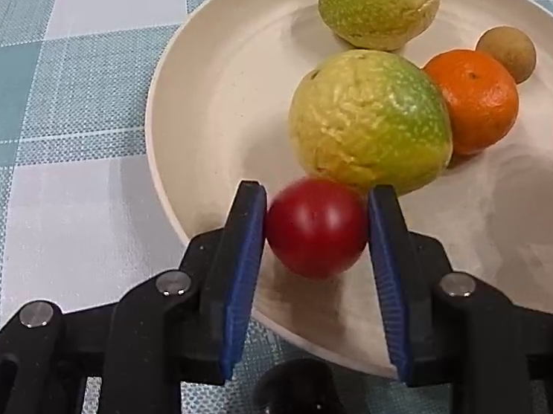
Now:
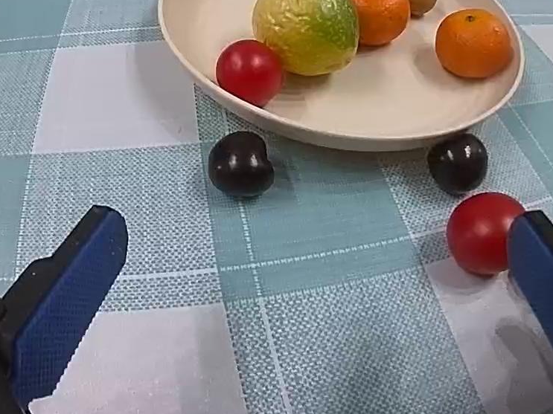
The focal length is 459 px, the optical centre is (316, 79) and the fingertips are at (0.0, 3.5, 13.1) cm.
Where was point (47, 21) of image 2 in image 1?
[2, 115]
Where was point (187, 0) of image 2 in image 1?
[192, 89]
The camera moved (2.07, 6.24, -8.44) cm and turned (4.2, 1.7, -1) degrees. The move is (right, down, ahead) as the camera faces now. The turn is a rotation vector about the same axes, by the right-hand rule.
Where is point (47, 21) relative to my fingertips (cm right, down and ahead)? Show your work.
Same point in image 1: (2, 115)
Lens distortion: too large to triangulate
Depth by eye ≈ 25.0 cm
Right of the camera ≈ -16.8 cm
Down from the camera ≈ -3.6 cm
From the fingertips = (right, down, depth) - fingertips = (-16.8, -3.6, 25.0) - (0.0, 3.5, 13.1) = (-16.8, -7.1, 11.9) cm
Between the fingers? no
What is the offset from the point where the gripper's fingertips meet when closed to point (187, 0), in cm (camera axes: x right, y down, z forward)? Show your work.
Same point in image 1: (192, 89)
Lens distortion: small
Corrected for the turn = (192, 89) rotated by (-4.2, -1.7, 1) degrees = (176, 121)
Shift in y = 121 - 0 = 121 px
Pixels from centre = 121 - 79 = 42 px
Depth = (focal length * move down - pixels from centre * move ahead) / shift = (459 * 6.24 - 42 * (-8.44)) / 121 = (2864.16 - (-354.48)) / 121 = 3218.64 / 121 = 26.6 cm
Right of the camera ≈ -7.7 cm
Down from the camera ≈ -4.7 cm
From the fingertips = (right, down, depth) - fingertips = (-7.7, -4.7, 26.6) - (0.0, 3.5, 13.1) = (-7.7, -8.2, 13.5) cm
Between the fingers? no
